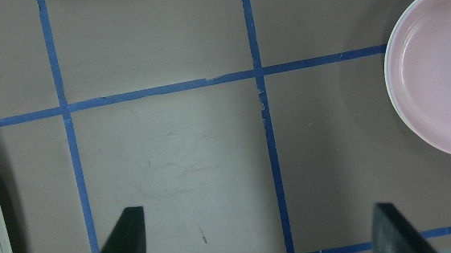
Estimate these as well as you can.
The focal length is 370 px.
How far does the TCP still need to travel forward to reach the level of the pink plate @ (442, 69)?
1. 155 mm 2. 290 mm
2

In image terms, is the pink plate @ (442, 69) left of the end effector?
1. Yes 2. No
2

